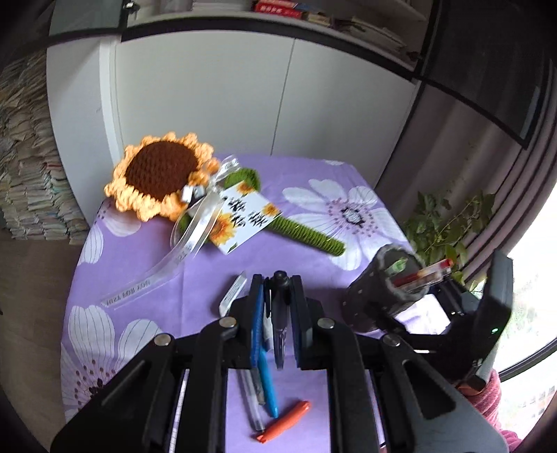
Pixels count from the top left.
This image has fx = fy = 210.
[INFO] nearest pick (the point at (182, 81), the point at (352, 238)): the point at (352, 238)
[INFO] camera-to-point at (383, 121) distance: 68.9 centimetres
[INFO] the point at (147, 295) to the point at (462, 217) dist: 83.1 centimetres
[INFO] the point at (147, 295) vs the point at (248, 390) nearer camera: the point at (248, 390)
[INFO] line length the point at (182, 81) to the point at (352, 238): 59.3 centimetres
